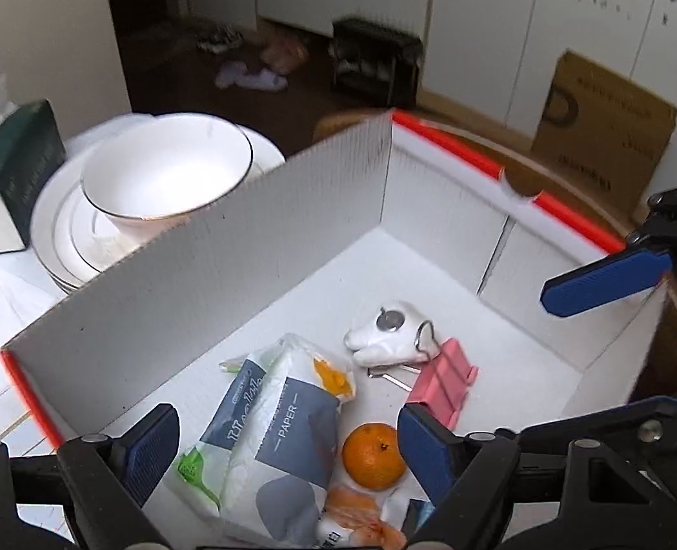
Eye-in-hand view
### Which of point column 222, row 374 and point column 226, row 407 is at the front, depth-wise?
Point column 226, row 407.

### Less than 120 cm from the camera: is that where point column 346, row 1 is? Answer yes or no.
No.

### Can you tell how far point column 184, row 290 is from the camera, in centimetres?
Roughly 25.5 cm.

### Tell me how much more distant point column 290, row 86 is than point column 421, row 186. Answer in centimetres.
Roughly 174.4 cm.

